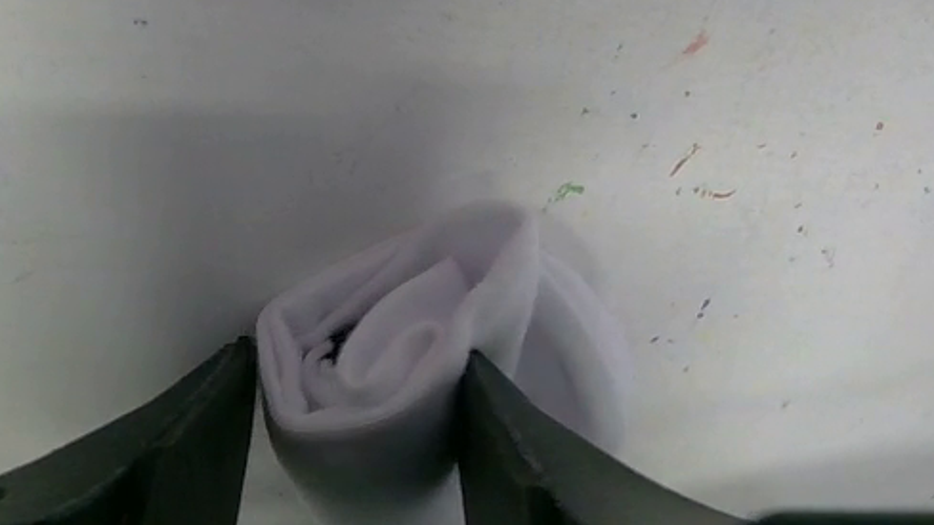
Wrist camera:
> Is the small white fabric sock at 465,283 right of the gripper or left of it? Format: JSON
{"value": "right"}
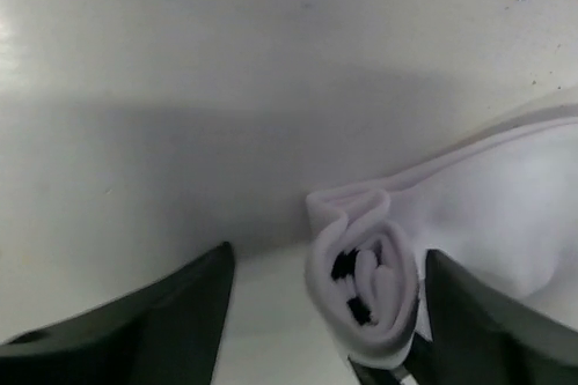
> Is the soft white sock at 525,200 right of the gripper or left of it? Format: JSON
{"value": "right"}
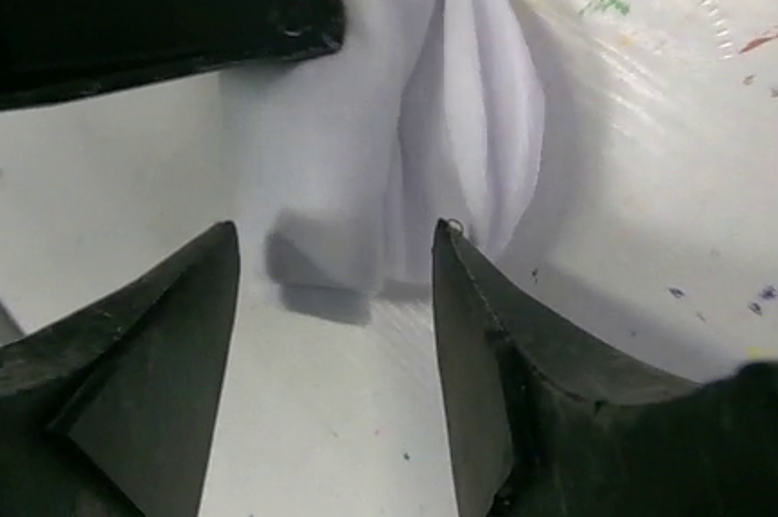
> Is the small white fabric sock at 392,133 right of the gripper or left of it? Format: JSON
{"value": "right"}
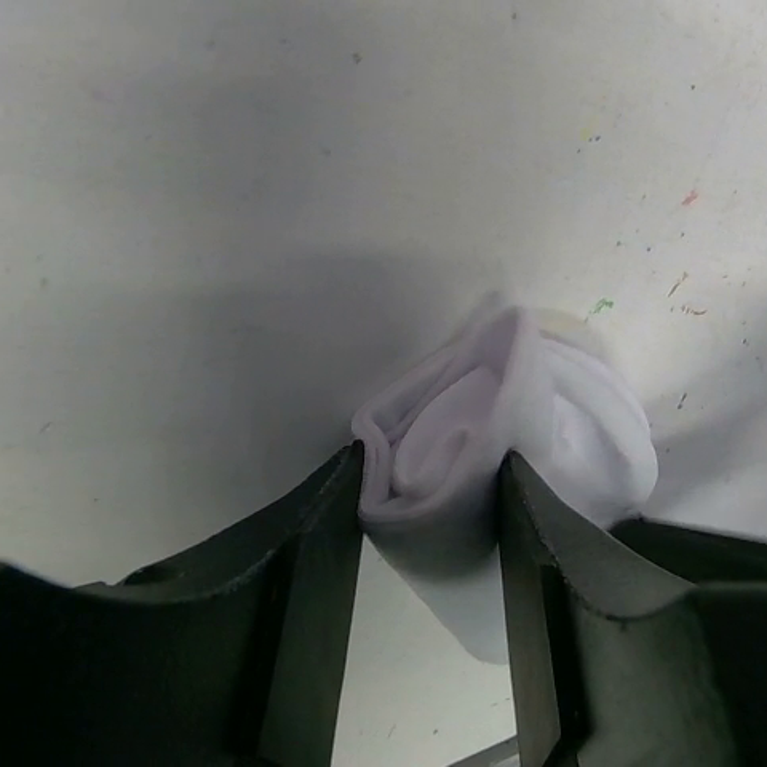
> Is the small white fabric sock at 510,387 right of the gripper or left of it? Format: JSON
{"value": "right"}
